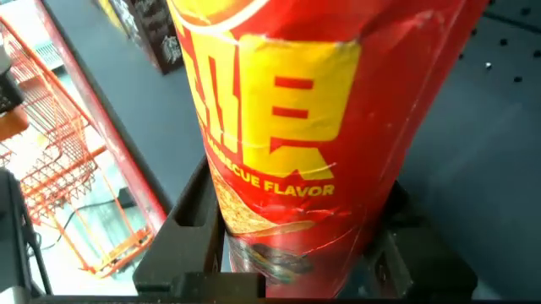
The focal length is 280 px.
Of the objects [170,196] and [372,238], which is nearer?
[372,238]

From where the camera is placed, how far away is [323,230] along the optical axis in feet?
0.240

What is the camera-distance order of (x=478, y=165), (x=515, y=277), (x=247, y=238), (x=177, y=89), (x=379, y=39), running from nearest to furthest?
(x=379, y=39) → (x=247, y=238) → (x=515, y=277) → (x=478, y=165) → (x=177, y=89)

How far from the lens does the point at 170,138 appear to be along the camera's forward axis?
285mm

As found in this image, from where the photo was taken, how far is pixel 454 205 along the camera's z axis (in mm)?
208

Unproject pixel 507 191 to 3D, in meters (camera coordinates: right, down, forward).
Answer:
(0.179, 0.029, 0.210)

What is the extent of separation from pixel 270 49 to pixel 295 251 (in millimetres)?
59

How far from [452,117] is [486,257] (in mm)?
128

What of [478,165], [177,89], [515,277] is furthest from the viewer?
[177,89]

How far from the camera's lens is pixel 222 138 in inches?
2.26

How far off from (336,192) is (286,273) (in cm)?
4.1

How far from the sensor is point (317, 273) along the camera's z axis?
9.1 cm

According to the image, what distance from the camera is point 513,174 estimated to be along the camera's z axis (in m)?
0.218

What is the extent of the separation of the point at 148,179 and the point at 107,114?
0.118 metres

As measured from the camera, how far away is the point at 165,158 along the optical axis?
270mm

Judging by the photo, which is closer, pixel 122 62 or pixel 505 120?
pixel 505 120

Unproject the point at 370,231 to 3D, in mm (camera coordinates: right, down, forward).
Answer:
(31, 24, 86)

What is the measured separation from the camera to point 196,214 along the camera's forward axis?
0.089m

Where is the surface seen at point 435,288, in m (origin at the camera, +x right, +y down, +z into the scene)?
(0.040, 0.033, 0.068)

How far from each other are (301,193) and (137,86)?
349 mm

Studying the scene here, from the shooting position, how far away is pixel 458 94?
0.900 feet

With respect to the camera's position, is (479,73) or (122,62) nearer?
(479,73)

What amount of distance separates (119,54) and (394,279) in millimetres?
449
